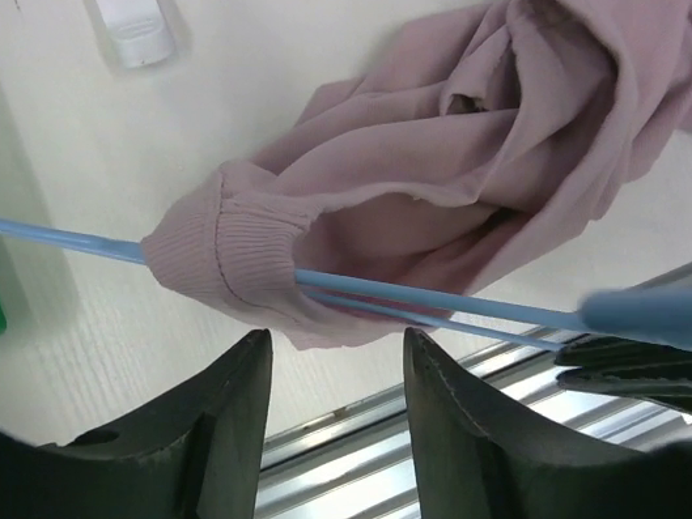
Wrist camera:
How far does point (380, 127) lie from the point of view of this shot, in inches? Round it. approximately 10 in
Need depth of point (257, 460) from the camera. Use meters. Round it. approximately 0.12 m
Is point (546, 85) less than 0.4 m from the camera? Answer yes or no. yes
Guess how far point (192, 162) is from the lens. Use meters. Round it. approximately 0.29 m
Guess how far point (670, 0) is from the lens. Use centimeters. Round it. approximately 30 cm
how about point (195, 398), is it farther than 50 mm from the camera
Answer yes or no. yes
